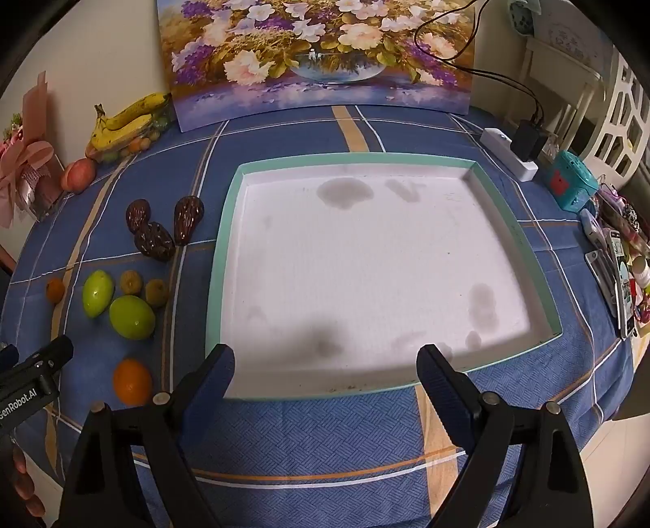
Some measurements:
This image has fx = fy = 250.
is the camera less than 30 centimeters away from point (362, 276)
Yes or no? Yes
is the camera less than 10 centimeters away from point (296, 134)
Yes or no? No
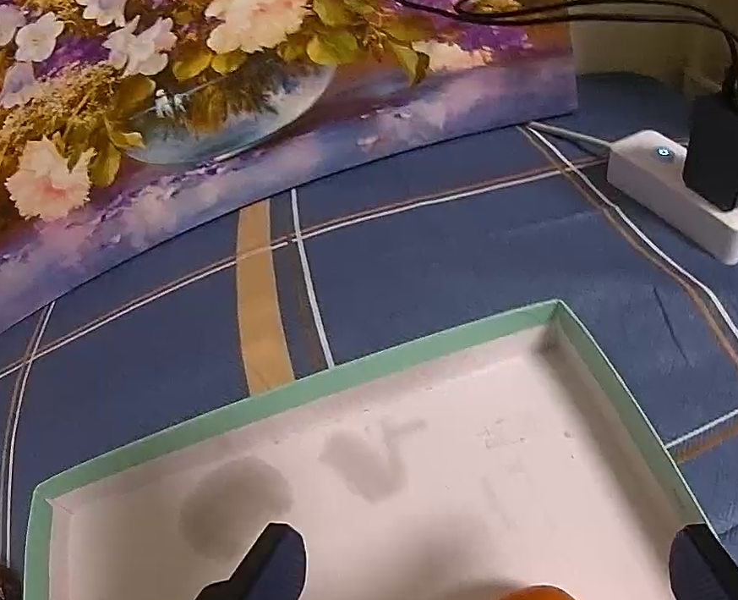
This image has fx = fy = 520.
is the camera less than 20 centimeters away from point (389, 251)
Yes or no? No
is the camera less than 10 centimeters away from point (704, 502)
Yes or no? No
